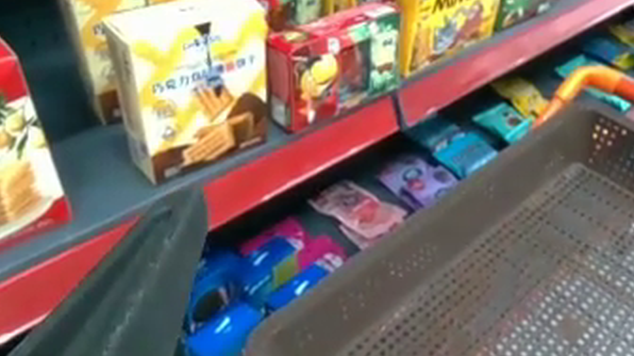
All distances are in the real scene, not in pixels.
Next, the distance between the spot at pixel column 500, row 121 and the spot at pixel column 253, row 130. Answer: I get 90.5 cm.
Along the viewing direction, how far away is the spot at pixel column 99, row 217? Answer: Depth: 53.9 cm.
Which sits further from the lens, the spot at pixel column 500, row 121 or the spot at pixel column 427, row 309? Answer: Farther: the spot at pixel column 500, row 121
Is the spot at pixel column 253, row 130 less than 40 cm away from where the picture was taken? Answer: No.
